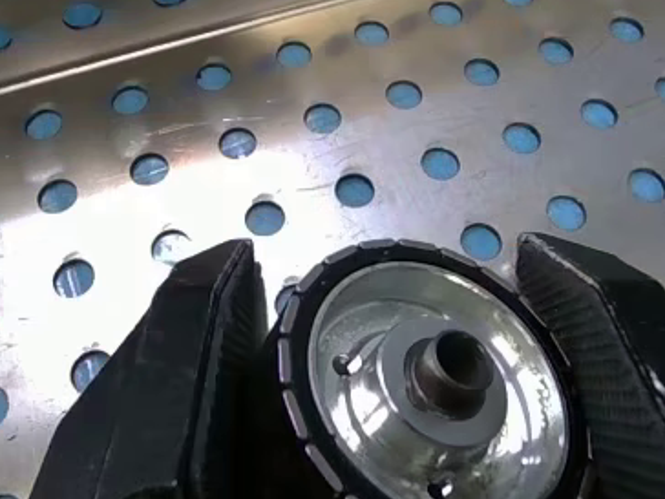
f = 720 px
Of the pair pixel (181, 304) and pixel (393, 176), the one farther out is pixel (393, 176).
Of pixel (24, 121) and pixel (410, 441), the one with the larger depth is pixel (24, 121).
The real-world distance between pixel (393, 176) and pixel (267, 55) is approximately 36 millimetres.
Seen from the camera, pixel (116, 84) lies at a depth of 133 millimetres.
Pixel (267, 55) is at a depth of 140 millimetres.
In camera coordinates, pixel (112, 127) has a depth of 129 millimetres.
